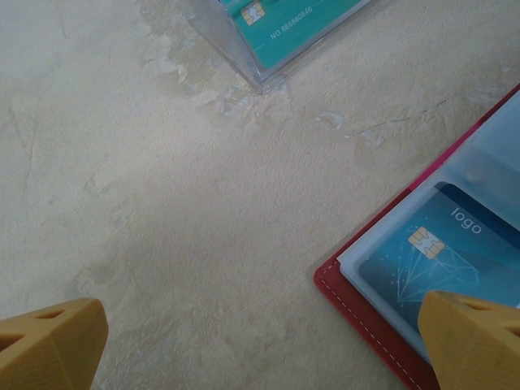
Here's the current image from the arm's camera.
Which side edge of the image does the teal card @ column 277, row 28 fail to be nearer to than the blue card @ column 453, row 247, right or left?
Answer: Right
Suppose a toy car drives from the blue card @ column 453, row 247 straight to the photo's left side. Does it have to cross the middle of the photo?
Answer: Yes
